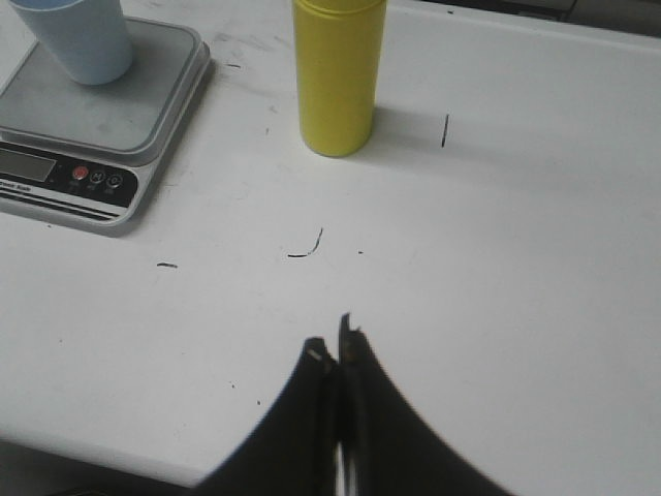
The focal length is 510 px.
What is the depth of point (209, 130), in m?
0.450
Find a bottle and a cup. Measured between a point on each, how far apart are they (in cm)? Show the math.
Bottle: pixel (338, 33), depth ≈ 31.4 cm
Cup: pixel (84, 33), depth ≈ 36.9 cm
Difference across the image ≈ 18.3 cm
Depth difference = 36.9 - 31.4 = 5.5 cm
Straight-line distance = sqrt(difference across the image^2 + depth difference^2) = sqrt(18.3^2 + 5.5^2) = 19.1 cm
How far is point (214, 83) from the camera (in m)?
0.477
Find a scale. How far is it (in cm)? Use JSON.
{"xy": [84, 147], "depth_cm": 39.8}
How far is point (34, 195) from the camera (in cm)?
39.5
